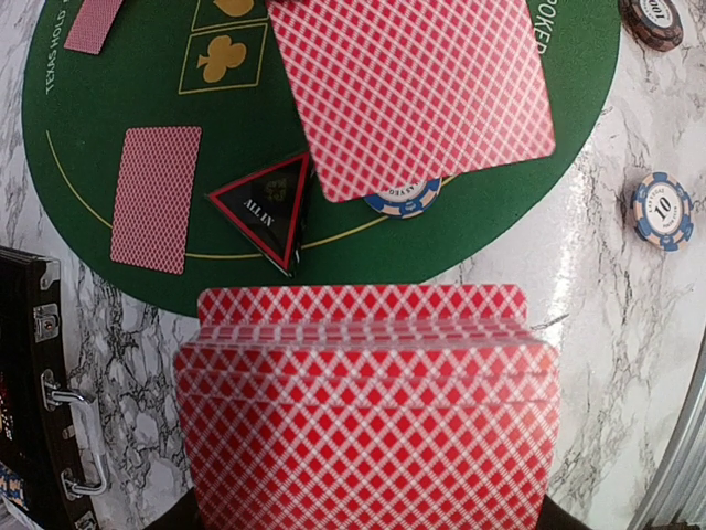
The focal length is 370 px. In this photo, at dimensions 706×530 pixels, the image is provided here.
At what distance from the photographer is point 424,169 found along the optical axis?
0.290 ft

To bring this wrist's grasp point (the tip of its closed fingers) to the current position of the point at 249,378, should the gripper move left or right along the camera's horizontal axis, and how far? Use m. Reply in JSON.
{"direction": "left", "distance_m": 0.018}

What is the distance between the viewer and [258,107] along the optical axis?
0.616 feet

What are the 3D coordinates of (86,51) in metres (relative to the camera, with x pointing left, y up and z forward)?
(0.213, 0.172, 0.200)

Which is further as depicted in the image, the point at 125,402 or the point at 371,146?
the point at 125,402

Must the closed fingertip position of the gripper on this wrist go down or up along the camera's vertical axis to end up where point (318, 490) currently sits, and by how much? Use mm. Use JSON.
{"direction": "up", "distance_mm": 17}

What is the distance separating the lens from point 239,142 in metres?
0.19

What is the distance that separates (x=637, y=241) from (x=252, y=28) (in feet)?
0.83

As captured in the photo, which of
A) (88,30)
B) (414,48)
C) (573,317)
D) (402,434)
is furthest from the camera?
(88,30)

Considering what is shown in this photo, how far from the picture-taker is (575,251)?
17.4 centimetres

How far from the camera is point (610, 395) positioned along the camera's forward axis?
17.8 centimetres

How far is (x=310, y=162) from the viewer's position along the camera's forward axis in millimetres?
178

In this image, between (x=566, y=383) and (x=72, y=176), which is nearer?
(x=566, y=383)

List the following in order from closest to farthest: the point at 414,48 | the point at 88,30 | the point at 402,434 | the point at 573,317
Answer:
the point at 402,434, the point at 414,48, the point at 573,317, the point at 88,30

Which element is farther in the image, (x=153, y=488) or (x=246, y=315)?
(x=153, y=488)

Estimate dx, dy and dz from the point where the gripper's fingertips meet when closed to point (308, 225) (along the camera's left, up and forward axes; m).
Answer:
(0.028, 0.077, 0.097)

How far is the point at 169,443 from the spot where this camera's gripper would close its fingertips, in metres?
0.20

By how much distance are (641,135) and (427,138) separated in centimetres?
16.9

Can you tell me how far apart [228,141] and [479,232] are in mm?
144

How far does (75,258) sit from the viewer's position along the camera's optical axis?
0.719 ft

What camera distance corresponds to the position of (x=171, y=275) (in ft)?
0.67

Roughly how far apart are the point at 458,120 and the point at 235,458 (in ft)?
0.28

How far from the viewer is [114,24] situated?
0.20 m

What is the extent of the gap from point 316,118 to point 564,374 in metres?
0.18

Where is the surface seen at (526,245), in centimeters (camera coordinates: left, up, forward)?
(-8.5, 1.4, 17.8)

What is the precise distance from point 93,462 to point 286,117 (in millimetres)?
321

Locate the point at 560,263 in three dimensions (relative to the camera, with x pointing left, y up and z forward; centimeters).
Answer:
(-10.5, 0.5, 17.6)
